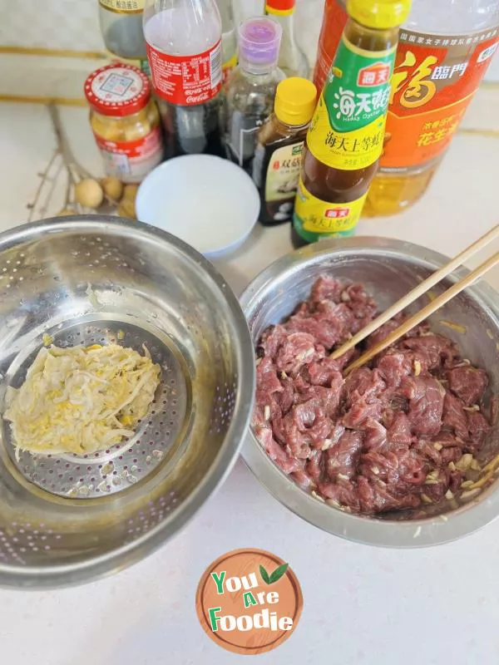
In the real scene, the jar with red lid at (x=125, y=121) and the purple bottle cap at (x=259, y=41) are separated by 0.15 metres, point to point.
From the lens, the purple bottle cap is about 0.66 metres away.
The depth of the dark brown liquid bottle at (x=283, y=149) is 0.70 metres.
